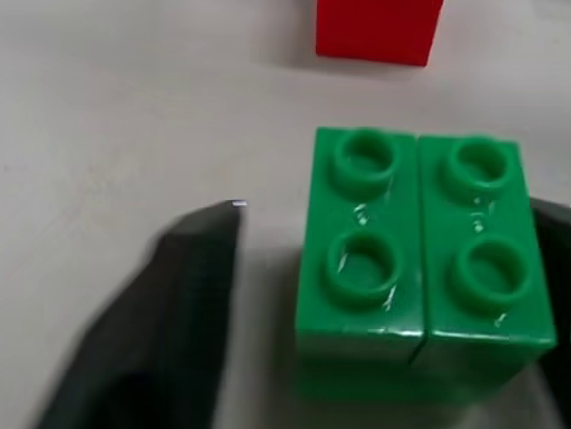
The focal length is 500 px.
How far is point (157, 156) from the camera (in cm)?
11.8
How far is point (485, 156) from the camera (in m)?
0.082
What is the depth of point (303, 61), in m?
0.139
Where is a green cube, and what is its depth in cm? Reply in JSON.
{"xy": [488, 313], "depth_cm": 6.7}
